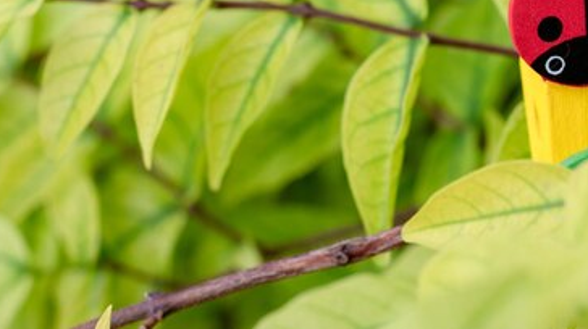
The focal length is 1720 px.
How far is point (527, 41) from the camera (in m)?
0.188
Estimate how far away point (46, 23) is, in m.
0.276
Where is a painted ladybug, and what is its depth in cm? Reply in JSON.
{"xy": [583, 10], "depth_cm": 18.9}
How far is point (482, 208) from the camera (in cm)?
18.5
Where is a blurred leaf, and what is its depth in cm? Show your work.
Location: (380, 126)
Endpoints: (365, 229), (394, 39)
Size in the image = √((394 − 365)² + (229 − 39)²) = 192 px
True size ≈ 2.4 cm
Depth = focal length × true size / size in the image = 1720 × 2.4 / 192 = 21.5 cm
